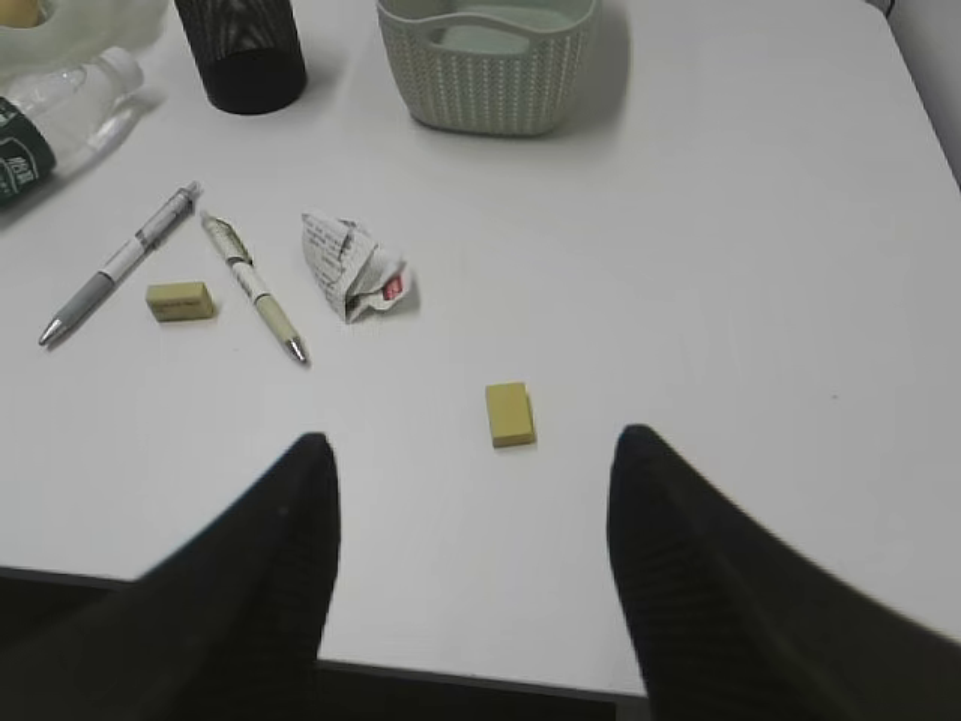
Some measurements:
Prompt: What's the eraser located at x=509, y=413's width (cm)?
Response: 2.2

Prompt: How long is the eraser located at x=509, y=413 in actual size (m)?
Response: 0.034

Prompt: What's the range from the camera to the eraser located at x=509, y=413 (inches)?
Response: 14.9

